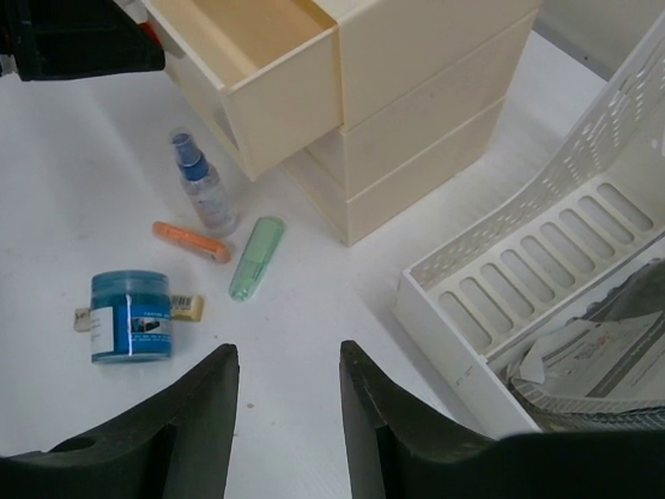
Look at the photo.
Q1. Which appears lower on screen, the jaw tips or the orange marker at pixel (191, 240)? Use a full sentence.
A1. In the picture, the jaw tips appear lower than the orange marker at pixel (191, 240).

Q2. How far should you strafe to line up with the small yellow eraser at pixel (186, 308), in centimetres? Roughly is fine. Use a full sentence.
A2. The side offset from the fingertips to the small yellow eraser at pixel (186, 308) works out to 10 cm left.

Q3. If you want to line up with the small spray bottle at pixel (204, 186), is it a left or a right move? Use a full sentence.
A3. Relative to my fingers, the small spray bottle at pixel (204, 186) is on my left.

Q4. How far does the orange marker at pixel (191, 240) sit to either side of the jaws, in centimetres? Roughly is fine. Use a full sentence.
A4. Measured sideways from the fingers, the position of the orange marker at pixel (191, 240) is 10 cm left.

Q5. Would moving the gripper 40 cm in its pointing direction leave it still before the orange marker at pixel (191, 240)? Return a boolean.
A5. false

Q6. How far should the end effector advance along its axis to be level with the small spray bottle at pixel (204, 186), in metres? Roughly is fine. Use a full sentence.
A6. In the pointing direction, the distance still to close between the jaws and the small spray bottle at pixel (204, 186) is 0.24 m.

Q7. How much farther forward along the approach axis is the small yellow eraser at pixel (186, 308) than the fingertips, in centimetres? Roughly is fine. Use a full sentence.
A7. The approach depth from the fingertips to the small yellow eraser at pixel (186, 308) is about 18 cm.

